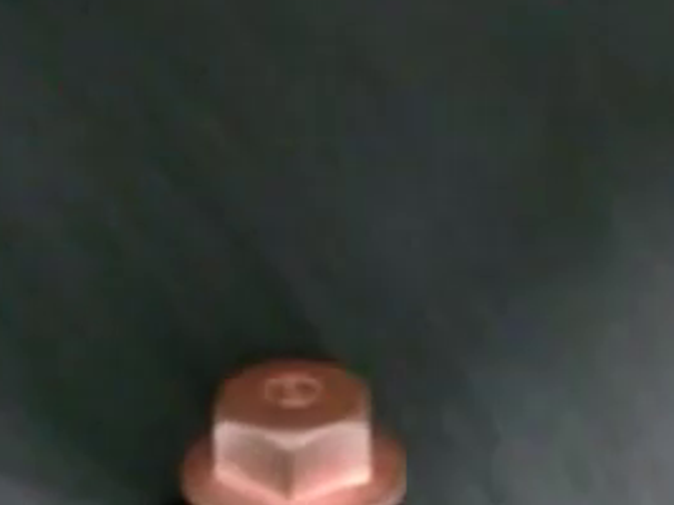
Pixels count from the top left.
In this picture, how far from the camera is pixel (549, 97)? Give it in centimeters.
10.0 cm.

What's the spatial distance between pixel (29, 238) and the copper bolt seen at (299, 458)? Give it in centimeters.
3.3 cm.

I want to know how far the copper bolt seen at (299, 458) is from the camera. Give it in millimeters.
105 mm.

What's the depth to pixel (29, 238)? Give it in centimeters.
11.1 cm.

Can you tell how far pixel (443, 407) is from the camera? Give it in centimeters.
11.6 cm.

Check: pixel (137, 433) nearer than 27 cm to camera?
Yes.

